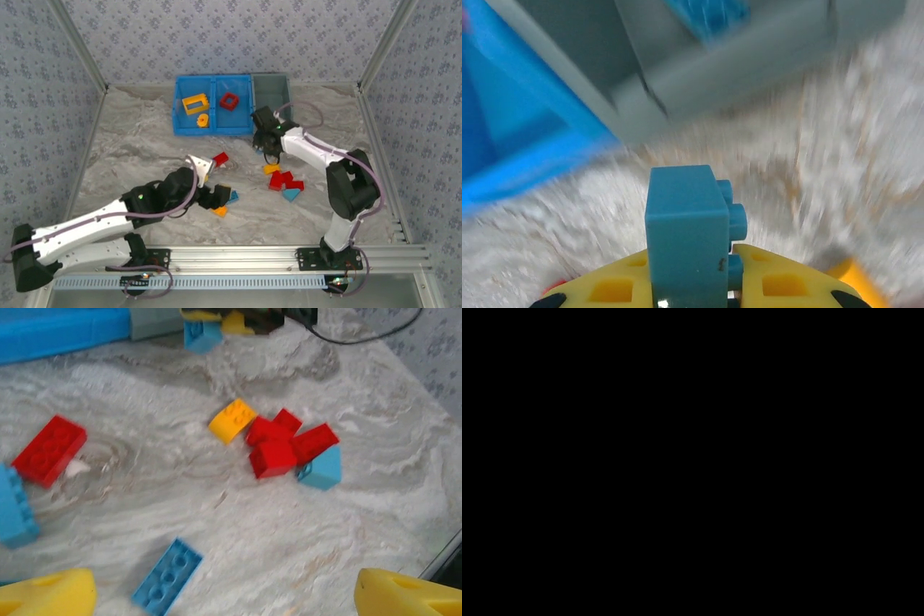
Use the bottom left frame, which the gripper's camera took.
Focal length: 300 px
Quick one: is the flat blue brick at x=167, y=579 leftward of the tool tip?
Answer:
yep
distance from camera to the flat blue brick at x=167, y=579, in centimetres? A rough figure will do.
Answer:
~26 centimetres
